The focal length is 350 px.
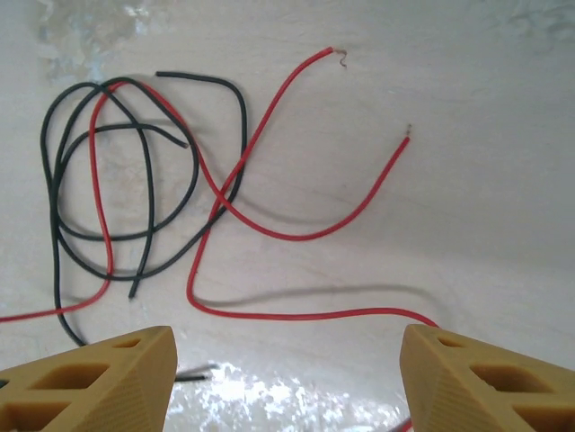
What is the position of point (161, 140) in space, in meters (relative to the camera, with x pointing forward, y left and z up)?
(0.225, 0.079, 0.047)

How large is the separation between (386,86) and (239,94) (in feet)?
0.289

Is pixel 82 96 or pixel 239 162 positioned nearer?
pixel 239 162

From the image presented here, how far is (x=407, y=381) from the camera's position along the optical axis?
90 mm

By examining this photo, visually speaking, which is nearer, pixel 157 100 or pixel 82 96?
pixel 157 100

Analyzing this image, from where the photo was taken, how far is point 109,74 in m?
0.235

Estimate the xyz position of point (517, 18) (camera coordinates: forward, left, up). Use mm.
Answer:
(197, -130, 109)

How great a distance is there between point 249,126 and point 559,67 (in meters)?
0.175

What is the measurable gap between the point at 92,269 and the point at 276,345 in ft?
0.414

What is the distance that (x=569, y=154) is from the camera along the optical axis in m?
0.188

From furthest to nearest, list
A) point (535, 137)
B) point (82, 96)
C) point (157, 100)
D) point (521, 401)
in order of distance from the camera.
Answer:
1. point (82, 96)
2. point (157, 100)
3. point (535, 137)
4. point (521, 401)

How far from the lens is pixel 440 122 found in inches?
7.85

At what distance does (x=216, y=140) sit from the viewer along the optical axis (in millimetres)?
219

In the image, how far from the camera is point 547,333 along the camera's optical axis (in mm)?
183

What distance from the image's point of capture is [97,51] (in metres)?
0.237

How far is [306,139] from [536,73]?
0.131 metres

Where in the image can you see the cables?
(135,180)

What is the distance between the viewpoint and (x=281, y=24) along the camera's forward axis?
21.8 cm
